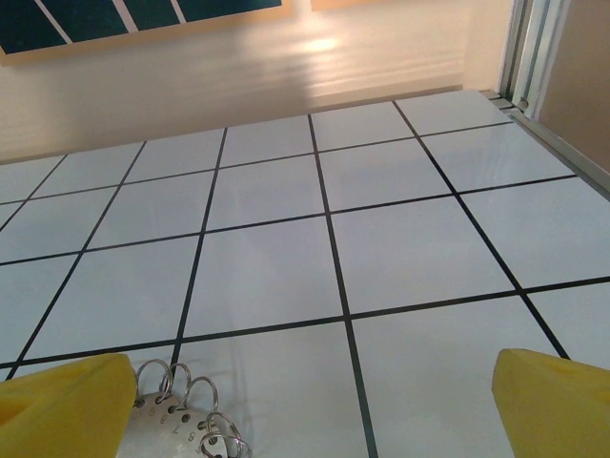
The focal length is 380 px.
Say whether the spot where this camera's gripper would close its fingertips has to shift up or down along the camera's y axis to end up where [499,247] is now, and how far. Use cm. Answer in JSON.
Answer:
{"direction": "up", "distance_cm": 2.5}

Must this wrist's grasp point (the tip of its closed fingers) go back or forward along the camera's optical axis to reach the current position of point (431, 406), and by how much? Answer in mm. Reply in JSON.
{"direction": "forward", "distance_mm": 79}

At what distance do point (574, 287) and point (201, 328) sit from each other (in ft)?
0.708

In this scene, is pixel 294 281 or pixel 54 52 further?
pixel 54 52

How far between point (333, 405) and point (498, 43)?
1.498 feet

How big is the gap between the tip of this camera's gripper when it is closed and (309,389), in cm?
10.3

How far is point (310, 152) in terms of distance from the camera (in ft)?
1.228

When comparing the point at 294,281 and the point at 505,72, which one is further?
the point at 505,72

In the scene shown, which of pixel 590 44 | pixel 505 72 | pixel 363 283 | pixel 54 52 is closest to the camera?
pixel 363 283

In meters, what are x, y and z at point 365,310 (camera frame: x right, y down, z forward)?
(0.035, 0.045, 0.219)

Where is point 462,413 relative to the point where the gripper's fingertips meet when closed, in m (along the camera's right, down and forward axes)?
(0.069, 0.047, 0.075)

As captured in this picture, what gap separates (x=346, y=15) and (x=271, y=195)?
23.5cm

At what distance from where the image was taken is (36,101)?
44.1 centimetres

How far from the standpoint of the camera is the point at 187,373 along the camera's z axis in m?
0.203

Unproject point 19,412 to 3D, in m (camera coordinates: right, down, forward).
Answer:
(-0.054, 0.034, 0.070)

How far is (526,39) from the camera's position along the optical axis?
0.416 m

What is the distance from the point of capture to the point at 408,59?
1.456ft

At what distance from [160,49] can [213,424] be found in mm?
397

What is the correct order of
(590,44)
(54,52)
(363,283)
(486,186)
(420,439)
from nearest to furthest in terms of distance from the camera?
(420,439)
(363,283)
(486,186)
(590,44)
(54,52)

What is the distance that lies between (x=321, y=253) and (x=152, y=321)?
0.117 metres

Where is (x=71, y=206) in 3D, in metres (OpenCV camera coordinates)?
(-0.224, -0.025, 0.360)

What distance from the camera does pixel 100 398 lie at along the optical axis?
8.1 cm

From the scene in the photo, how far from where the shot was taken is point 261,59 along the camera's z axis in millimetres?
432

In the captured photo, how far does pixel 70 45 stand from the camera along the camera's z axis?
408mm

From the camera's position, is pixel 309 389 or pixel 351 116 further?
pixel 351 116

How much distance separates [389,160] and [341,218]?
3.59 inches

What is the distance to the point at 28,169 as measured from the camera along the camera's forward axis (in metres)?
0.440
